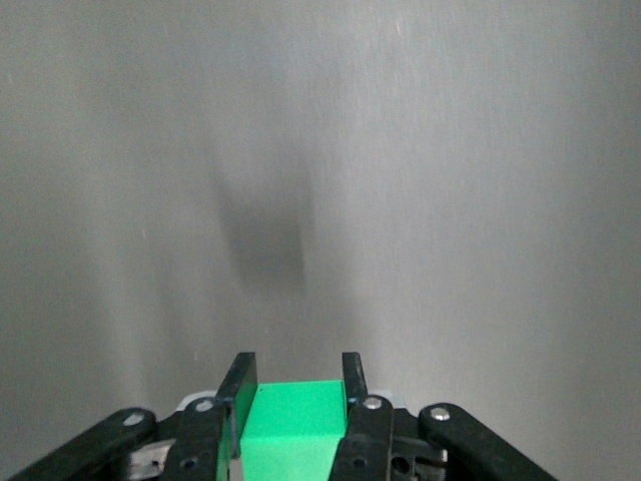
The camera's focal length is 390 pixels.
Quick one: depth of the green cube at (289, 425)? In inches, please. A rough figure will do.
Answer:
5 inches
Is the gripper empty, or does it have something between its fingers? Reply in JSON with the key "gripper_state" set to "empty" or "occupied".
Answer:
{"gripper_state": "occupied"}
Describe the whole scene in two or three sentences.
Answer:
A black two-fingered gripper reaches in from the bottom of the view, with a bright green block between its fingers. Behind it is a plain, grey, brushed-metal-looking surface with a soft dark smudge or reflection near the middle. Nothing else is lying on the surface.
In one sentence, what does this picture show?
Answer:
It shows a black robot gripper with a bright green block between its fingers, in front of a plain grey metallic-looking surface.
